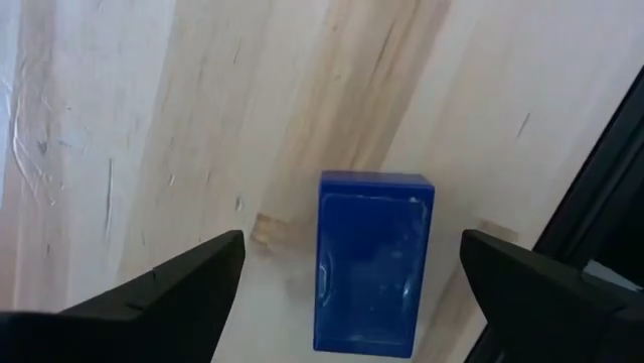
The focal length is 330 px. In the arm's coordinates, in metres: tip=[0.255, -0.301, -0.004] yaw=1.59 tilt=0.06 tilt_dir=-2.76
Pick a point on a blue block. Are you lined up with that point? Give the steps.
Blue block: pixel (374, 212)
Spot straight below the gripper: (355, 241)
Gap right in the picture ≈ 0.005 m
Gap up in the picture ≈ 0.015 m
Picture right, in the arm's axes = (cos(yaw), sin(yaw)) = (cos(1.59), sin(1.59)) = (-0.019, 1.000)
Picture up, in the arm's axes = (-sin(yaw), cos(yaw)) = (-1.000, -0.019)
Move = gap right × picture right + gap up × picture up = 0.005 × (-0.019, 1.000) + 0.015 × (-1.000, -0.019) = (-0.015, 0.005) m
Target = tip + move = (0.255, -0.301) + (-0.015, 0.005) = (0.240, -0.296) m
Distance to move = √((-0.015)² + 0.005²) = 0.016 m
Lined up (within 0.02 m)? 0.016 < 0.02, so yes
